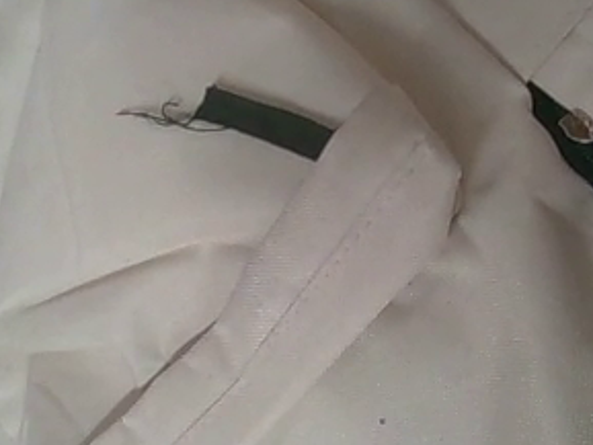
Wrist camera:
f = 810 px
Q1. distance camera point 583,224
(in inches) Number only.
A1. 7.8

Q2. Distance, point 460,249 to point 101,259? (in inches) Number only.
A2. 5.4

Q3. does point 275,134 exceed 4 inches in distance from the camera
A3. Yes

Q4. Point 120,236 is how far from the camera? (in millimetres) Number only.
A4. 282

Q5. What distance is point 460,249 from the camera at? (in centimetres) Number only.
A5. 21.4

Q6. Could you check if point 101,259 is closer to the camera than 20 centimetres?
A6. No

